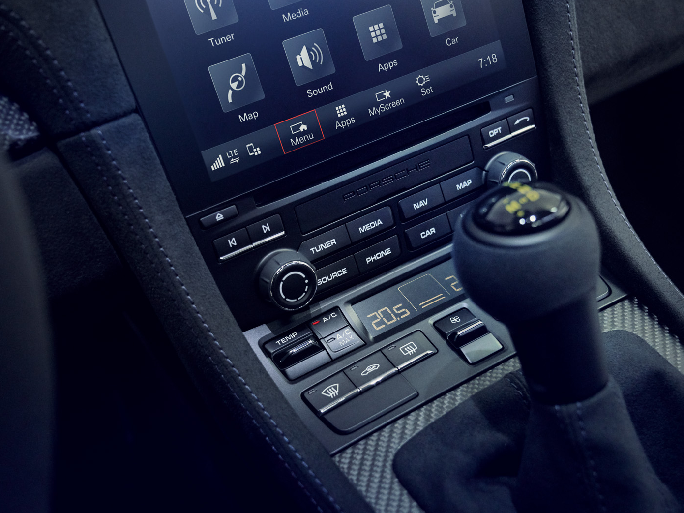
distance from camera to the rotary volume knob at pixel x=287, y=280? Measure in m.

0.49 metres

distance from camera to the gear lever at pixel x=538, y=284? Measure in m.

0.37 metres

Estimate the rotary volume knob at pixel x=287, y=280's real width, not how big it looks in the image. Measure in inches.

1 inch

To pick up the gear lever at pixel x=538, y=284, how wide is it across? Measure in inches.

2 inches

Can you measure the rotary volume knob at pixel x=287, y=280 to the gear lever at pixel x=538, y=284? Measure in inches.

6 inches

